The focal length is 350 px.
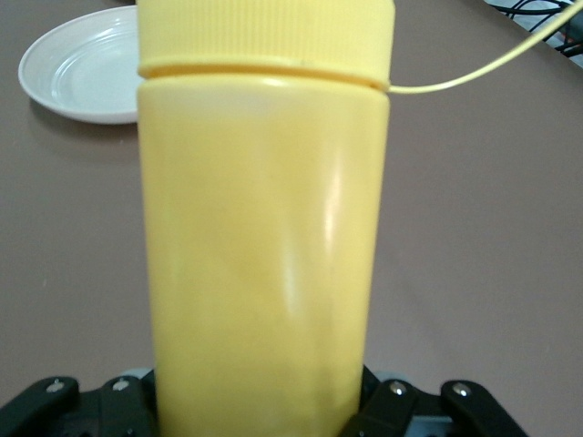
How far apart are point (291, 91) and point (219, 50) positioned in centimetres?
1.7

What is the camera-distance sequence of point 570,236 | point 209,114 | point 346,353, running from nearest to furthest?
point 209,114 < point 346,353 < point 570,236

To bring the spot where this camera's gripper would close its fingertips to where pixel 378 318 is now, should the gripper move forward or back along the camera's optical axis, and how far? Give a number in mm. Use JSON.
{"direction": "forward", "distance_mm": 50}

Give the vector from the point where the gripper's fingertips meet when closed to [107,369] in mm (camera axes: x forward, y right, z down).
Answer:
(30, -93, 23)

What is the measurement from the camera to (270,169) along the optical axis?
0.074 metres

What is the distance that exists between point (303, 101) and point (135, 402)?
0.090 meters

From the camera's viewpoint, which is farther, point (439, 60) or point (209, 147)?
point (439, 60)

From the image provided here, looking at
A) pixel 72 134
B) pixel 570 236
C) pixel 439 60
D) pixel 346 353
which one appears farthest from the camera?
pixel 439 60

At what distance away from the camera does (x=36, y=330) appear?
205 millimetres

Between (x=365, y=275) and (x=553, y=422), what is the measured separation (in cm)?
17.2

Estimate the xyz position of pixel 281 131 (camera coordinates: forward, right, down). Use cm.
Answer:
(7.2, -0.2, -1.8)

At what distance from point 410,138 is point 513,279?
0.142m

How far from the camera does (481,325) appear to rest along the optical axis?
21.2 centimetres

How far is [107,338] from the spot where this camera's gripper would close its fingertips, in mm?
106

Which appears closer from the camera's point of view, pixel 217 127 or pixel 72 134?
pixel 217 127

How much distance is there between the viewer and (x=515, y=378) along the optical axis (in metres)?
0.194

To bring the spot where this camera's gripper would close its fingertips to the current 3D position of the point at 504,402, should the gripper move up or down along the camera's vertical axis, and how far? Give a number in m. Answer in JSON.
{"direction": "down", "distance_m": 0.038}

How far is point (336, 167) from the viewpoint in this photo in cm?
7.8

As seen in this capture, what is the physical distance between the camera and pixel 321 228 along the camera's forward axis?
0.264 ft

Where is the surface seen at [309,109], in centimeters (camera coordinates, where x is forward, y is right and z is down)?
(7.2, 0.3, -2.3)

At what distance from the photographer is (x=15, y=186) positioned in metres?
0.273

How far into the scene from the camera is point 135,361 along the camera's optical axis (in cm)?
19.6

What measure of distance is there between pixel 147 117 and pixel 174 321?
0.049 m

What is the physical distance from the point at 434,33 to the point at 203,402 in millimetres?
475

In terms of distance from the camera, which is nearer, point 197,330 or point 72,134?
point 197,330

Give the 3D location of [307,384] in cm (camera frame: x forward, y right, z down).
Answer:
(8.8, 0.3, 4.1)

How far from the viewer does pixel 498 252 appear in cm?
24.2
